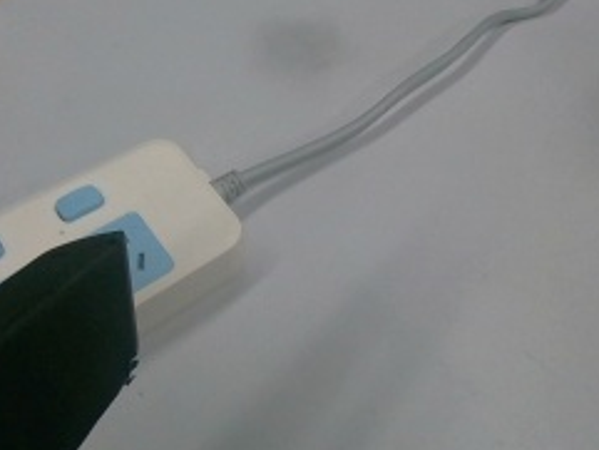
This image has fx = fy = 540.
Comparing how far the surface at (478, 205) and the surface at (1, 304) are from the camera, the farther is the surface at (478, 205).
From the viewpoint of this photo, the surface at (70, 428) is 74mm away.
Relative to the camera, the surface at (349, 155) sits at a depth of 293mm.
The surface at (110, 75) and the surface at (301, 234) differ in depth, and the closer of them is the surface at (301, 234).
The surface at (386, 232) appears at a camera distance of 268mm.
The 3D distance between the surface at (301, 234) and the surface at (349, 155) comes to 57mm.
